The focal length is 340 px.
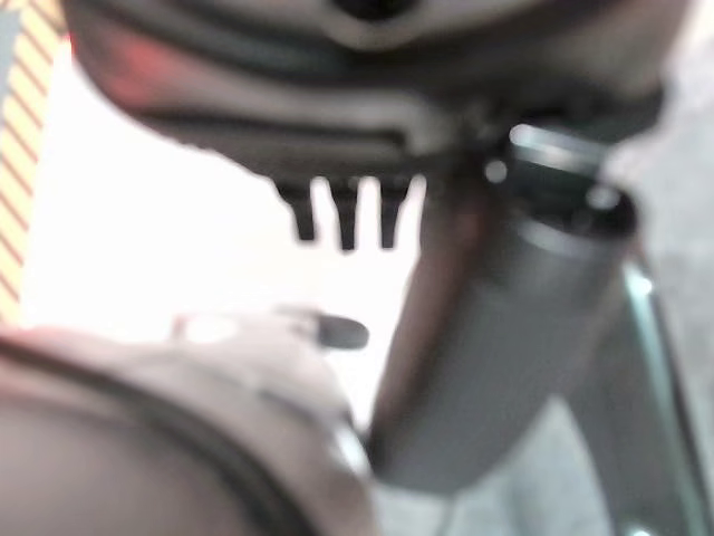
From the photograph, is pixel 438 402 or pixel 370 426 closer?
pixel 438 402

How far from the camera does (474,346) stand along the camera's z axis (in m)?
0.06

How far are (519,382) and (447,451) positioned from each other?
33mm

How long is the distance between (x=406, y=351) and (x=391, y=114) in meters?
0.05

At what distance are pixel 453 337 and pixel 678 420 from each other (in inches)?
7.36

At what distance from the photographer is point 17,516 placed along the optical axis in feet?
0.23

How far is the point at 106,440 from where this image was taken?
92mm

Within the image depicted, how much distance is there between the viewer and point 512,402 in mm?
65

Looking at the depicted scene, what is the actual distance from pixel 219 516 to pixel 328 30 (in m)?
0.11

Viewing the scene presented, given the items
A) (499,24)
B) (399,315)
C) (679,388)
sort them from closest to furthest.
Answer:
(499,24) < (399,315) < (679,388)

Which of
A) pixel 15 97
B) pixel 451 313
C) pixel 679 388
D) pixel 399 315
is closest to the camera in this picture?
pixel 451 313

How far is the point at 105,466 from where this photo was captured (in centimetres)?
8.6

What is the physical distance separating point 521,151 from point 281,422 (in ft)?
0.31

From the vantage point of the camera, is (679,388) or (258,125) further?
(679,388)

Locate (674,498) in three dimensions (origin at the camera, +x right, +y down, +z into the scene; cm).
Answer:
(15.4, 10.9, 17.2)

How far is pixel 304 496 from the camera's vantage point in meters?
0.10

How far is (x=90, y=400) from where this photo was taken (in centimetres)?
9.9

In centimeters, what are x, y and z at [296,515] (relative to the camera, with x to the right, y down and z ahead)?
(-2.1, 6.3, 9.3)

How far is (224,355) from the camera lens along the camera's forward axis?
4.71 inches

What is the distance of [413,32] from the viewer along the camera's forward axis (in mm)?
39

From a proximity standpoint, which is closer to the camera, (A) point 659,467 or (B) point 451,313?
(B) point 451,313

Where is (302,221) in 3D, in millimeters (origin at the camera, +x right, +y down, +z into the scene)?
(-32, -28, 154)
